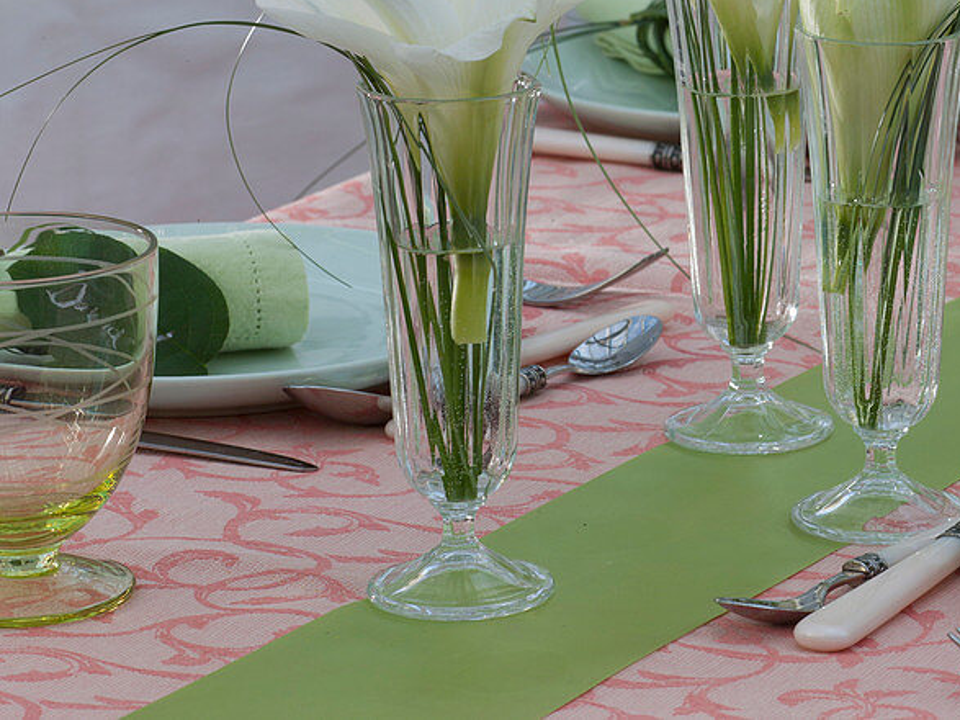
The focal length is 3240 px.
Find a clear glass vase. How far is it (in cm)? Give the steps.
Location: (453, 329)
Edges: (448, 103), (460, 616)
Apparent span = sqrt((460 - 448)^2 + (616 - 103)^2) = 513 px
Real span: about 16.5 cm
Depth = focal length * real span / apparent span = 3240 * 16.5 / 513 = 104.2 cm
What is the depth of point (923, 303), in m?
1.11
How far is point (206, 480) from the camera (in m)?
1.17
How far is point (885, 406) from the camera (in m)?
1.11
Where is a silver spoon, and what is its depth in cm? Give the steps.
Location: (532, 375)
Edges: (293, 400), (661, 336)
Apparent span = sqrt((661 - 293)^2 + (400 - 336)^2) = 374 px
Real span: about 14.8 cm
Depth = focal length * real span / apparent span = 3240 * 14.8 / 374 = 128.2 cm
